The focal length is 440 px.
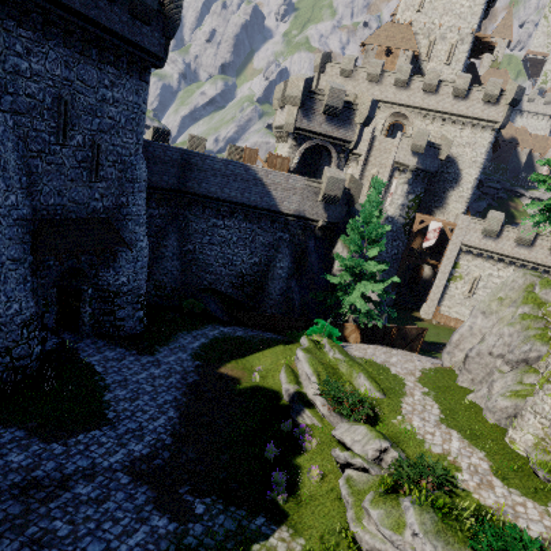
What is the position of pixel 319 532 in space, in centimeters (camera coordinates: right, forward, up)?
(138, 1265, -802)

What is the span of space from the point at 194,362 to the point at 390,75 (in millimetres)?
41187

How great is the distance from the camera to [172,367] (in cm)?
2199

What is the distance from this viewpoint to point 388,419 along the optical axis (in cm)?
1768

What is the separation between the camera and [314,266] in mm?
33265

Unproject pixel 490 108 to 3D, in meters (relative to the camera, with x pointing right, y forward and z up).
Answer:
(21.64, 48.59, 16.46)

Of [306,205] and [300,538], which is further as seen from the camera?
[306,205]

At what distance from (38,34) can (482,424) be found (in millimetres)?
23141

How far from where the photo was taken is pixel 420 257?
172 ft

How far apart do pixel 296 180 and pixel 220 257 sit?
299 inches

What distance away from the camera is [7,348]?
669 inches

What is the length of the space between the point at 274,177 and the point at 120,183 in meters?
11.6

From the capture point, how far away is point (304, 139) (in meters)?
35.9

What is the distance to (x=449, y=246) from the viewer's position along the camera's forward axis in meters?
45.5

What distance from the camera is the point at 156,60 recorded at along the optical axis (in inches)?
907

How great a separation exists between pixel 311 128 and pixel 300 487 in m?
27.5

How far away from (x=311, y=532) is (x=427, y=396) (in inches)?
393

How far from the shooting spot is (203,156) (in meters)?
30.1

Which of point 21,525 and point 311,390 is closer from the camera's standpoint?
point 21,525

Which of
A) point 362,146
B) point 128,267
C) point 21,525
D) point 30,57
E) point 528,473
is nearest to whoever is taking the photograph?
point 21,525

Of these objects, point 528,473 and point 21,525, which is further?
point 528,473

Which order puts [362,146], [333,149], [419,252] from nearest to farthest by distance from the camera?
[333,149] → [362,146] → [419,252]

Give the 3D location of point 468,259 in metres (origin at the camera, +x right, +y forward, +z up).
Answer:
(19.22, 45.54, 1.23)
